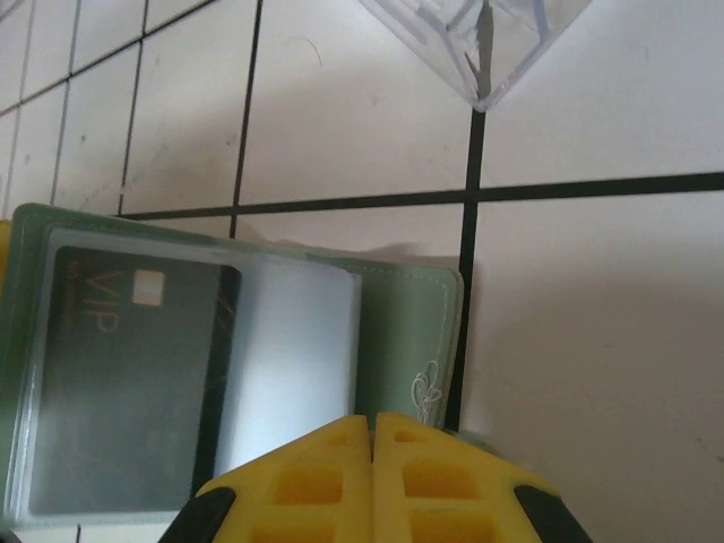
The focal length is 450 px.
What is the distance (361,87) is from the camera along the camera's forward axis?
14.5 cm

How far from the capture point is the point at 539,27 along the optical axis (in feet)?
0.365

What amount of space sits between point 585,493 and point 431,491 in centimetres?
4.5

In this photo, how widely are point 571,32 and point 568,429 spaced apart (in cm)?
9.3

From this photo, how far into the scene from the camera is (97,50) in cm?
27.8

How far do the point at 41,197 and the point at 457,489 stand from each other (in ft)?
1.155

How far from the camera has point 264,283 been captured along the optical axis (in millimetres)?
145

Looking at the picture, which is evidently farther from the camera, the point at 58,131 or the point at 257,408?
the point at 58,131

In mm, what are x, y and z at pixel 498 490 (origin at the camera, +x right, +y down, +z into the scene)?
(19, 30, 62)

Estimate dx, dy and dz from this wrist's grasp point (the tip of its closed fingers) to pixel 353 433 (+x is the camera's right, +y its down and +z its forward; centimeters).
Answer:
(-0.4, -0.6, -1.2)

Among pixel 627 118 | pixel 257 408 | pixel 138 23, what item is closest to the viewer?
pixel 627 118

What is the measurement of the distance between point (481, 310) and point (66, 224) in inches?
4.77

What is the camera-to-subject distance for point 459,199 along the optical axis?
12.0 cm

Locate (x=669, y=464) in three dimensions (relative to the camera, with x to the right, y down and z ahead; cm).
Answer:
(6.1, 3.7, 8.7)

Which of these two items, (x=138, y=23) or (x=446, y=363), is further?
(x=138, y=23)

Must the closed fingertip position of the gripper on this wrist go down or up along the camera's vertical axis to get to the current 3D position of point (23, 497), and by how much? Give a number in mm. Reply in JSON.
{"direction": "down", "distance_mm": 33}

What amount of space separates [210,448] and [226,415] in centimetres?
1.3

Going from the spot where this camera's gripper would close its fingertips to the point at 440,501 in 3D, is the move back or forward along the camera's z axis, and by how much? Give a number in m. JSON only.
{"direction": "back", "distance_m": 0.033}

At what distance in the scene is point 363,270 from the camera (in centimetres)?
13.3

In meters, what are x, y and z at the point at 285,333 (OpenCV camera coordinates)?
(-0.024, 0.018, 0.140)

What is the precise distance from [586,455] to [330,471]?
0.060 meters

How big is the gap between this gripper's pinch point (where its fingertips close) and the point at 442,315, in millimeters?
40

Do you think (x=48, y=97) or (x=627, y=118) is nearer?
(x=627, y=118)

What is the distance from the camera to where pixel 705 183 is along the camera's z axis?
0.088 metres

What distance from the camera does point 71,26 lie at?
309 mm

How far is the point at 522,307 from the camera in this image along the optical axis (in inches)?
4.22

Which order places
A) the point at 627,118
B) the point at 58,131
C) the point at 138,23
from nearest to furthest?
the point at 627,118 < the point at 138,23 < the point at 58,131
